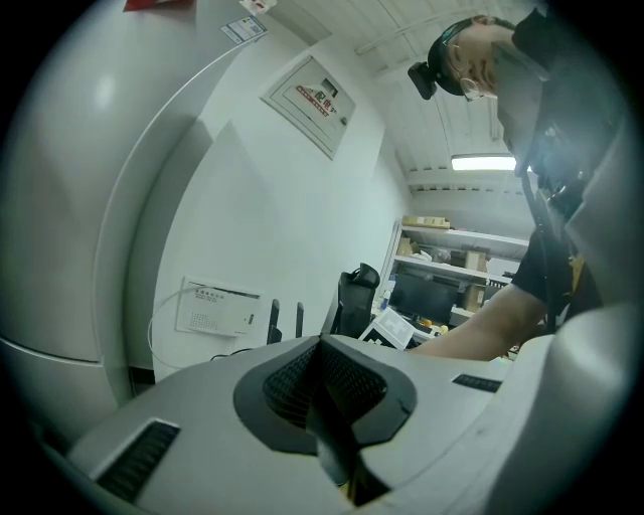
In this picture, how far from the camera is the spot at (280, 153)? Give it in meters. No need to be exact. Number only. 0.57
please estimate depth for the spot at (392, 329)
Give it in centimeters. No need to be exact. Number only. 21
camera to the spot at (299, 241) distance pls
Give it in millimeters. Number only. 728
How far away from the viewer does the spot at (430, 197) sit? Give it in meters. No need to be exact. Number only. 2.24
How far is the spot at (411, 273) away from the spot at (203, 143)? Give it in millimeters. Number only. 2623
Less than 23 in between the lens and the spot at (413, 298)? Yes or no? No
